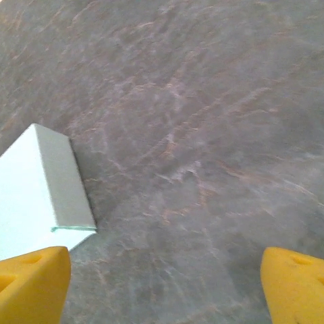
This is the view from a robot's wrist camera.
Q: Compute the distance along the gripper's forward axis from the finger tips to the paper box at (11, 199).
1: 0.118 meters
2: 0.083 meters
A: 1
Q: Gripper needs to go left or right to reach the paper box at (11, 199)?
1: right
2: left
A: 2
